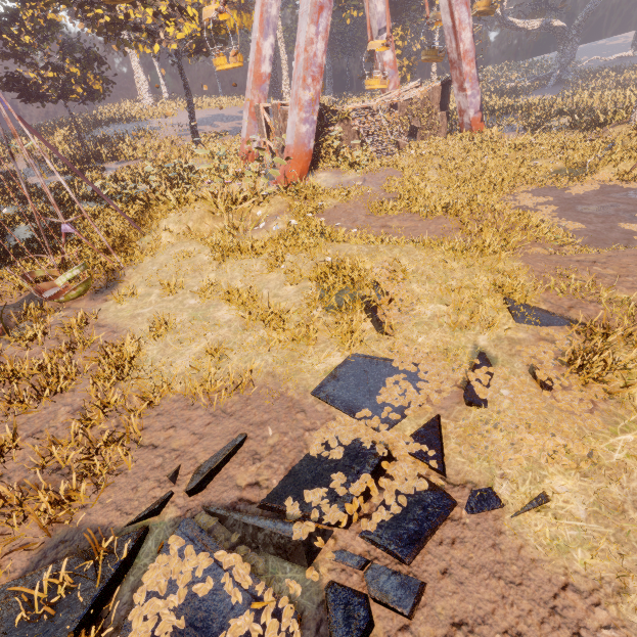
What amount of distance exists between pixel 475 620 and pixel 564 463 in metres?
2.28

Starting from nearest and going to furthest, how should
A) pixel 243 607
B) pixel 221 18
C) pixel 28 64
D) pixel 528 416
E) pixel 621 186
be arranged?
pixel 243 607 → pixel 528 416 → pixel 621 186 → pixel 221 18 → pixel 28 64

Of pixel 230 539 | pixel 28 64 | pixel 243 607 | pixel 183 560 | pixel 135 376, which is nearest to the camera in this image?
pixel 243 607

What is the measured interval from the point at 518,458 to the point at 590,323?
142 inches

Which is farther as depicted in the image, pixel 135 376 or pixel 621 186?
pixel 621 186

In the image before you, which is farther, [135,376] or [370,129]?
[370,129]

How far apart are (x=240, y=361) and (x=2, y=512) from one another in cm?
420

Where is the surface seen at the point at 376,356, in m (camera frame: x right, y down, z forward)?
(1.21, 0.79, 6.82)

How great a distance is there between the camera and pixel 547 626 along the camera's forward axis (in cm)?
332

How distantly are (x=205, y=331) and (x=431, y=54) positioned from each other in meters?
27.5

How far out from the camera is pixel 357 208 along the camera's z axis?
1408 centimetres

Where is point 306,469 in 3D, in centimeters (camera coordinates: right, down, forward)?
(-19, 226, 488)

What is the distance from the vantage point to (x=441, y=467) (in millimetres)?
4661

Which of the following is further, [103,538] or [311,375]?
[311,375]

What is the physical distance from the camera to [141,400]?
5896 mm

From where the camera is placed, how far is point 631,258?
8.56 meters

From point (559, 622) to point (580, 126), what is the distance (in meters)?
30.6

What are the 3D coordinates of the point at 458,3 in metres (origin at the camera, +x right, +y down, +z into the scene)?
(8.25, -18.59, 19.41)

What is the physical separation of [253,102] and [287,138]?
7.34 metres

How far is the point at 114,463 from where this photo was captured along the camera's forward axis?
532 cm

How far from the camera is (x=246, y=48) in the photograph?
72.8 meters

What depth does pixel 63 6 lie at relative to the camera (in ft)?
70.2

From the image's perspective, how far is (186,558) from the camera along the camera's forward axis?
382cm
